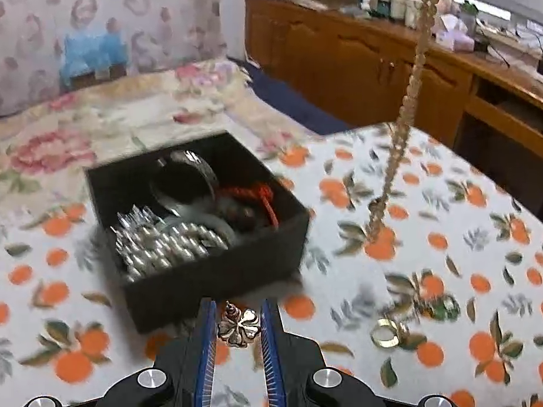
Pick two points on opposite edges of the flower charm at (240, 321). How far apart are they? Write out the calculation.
Actual size ≈ 1.5 cm
Edges: (234, 347), (244, 307)
Size in pixels = √((244 − 234)² + (347 − 307)²) = 41 px
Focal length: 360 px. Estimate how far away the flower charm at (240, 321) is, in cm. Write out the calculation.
Depth = focal length × actual size ÷ size in pixels = 360 × 1.5 ÷ 41 = 13.2 cm
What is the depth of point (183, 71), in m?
1.370
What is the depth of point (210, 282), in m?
0.222
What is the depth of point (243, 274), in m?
0.234
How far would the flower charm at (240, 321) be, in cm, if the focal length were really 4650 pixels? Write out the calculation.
Depth = focal length × actual size ÷ size in pixels = 4650 × 1.5 ÷ 41 = 170.1 cm
